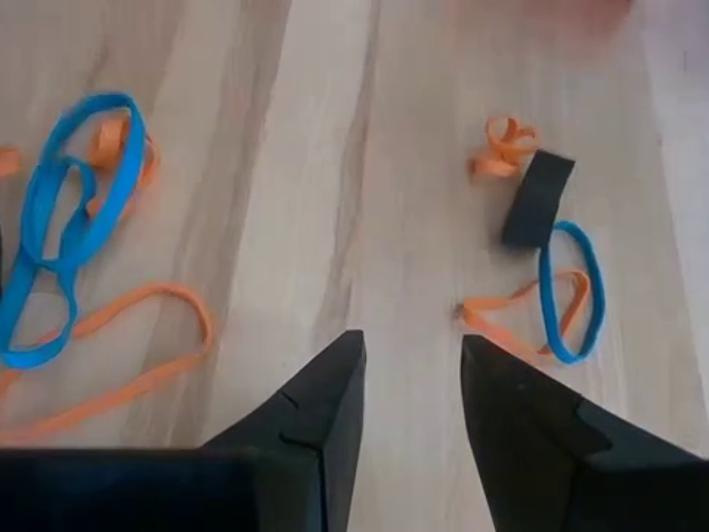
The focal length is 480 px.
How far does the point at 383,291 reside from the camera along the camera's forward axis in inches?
8.05

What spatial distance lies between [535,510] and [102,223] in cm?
16.0

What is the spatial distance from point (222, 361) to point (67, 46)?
147 millimetres

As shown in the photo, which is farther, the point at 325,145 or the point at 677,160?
the point at 677,160

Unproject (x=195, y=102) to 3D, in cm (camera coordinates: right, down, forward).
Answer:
(-6.9, -7.1, 21.1)

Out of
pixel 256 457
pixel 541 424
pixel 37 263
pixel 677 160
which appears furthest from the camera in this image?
pixel 677 160

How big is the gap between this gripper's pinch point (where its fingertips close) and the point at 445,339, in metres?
0.100

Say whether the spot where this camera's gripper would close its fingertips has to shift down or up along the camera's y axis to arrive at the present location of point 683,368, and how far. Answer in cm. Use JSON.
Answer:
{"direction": "down", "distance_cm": 3.3}

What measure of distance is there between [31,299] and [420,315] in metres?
0.144

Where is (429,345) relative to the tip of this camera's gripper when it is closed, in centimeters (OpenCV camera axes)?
(1.7, 1.4, 9.3)

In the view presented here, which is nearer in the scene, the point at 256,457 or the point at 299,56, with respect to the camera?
the point at 256,457

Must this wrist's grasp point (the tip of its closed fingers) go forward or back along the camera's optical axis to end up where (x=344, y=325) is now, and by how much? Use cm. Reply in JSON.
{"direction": "forward", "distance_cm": 8.6}

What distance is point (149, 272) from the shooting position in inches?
7.13

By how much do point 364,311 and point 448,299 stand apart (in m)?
0.040

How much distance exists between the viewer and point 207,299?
0.183m

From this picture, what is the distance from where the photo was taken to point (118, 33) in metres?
0.212

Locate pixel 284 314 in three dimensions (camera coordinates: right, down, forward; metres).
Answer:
(-0.027, 0.019, 0.190)

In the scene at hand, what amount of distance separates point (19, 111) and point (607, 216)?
0.912 ft

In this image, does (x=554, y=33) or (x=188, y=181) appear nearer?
(x=188, y=181)

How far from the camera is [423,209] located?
0.737 ft

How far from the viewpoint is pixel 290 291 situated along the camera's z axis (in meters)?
0.193

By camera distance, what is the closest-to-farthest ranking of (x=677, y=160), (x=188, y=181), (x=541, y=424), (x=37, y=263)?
(x=541, y=424), (x=37, y=263), (x=188, y=181), (x=677, y=160)

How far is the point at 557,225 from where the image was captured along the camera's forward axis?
0.792 ft

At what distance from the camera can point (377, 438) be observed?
0.599 ft

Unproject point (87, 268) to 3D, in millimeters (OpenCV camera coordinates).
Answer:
(-96, 1, 175)

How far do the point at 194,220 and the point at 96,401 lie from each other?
0.073 m

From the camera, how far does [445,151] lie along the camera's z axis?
24.0 cm
